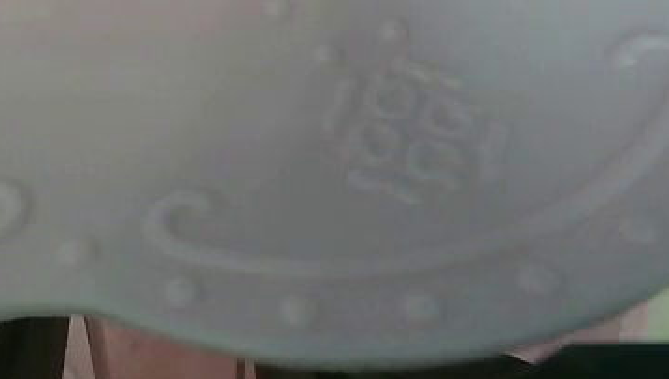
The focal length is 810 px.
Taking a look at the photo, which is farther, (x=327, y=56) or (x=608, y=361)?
(x=327, y=56)

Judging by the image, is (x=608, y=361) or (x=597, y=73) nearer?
(x=608, y=361)

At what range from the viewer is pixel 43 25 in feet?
0.209

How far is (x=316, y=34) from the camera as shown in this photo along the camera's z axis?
66 millimetres

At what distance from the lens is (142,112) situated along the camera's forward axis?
61mm

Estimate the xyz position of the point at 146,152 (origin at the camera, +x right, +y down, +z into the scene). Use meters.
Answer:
(-0.014, -0.003, 0.059)

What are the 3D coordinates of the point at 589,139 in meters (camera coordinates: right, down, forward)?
(0.018, -0.004, 0.061)

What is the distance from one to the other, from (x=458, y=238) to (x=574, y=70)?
1.7cm

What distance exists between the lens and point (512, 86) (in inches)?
2.52

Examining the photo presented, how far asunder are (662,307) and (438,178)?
0.239m

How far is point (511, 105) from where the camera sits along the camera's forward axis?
6.3 cm

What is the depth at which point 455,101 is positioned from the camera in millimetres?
64

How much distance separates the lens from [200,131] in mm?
61

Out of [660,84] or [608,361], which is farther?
[660,84]

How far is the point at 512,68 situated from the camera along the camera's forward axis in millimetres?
65

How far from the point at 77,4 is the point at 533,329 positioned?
43 mm

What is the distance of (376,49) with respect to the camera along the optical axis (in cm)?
6.6

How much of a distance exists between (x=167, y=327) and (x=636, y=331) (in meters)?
0.245

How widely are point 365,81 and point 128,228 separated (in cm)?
2.2

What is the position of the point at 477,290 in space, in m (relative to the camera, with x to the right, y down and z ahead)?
(0.009, 0.006, 0.054)
